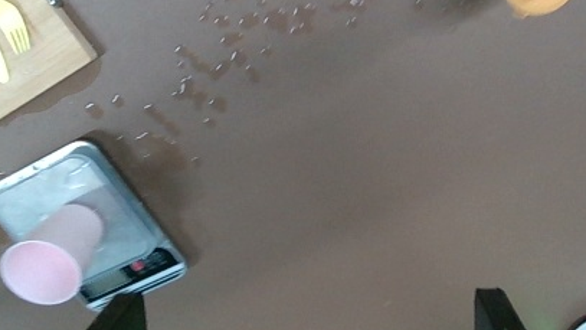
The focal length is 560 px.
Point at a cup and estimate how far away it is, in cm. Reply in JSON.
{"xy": [43, 265], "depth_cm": 53.7}
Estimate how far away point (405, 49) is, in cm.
57.3
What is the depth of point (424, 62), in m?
0.578
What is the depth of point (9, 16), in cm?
54.9
